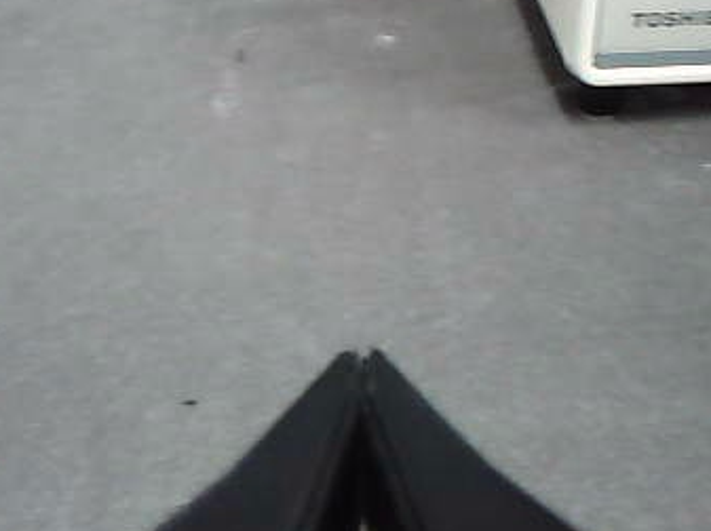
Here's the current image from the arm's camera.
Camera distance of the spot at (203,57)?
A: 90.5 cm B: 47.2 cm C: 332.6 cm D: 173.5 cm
B: 47.2 cm

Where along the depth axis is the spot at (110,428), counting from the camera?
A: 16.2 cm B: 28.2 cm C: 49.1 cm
B: 28.2 cm

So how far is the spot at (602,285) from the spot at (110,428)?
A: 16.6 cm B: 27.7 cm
A: 16.6 cm

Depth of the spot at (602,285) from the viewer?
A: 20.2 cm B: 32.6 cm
B: 32.6 cm

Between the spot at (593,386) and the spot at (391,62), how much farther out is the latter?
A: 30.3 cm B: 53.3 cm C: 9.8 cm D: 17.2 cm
D: 17.2 cm

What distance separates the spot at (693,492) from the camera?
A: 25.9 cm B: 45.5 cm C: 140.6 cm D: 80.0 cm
A: 25.9 cm

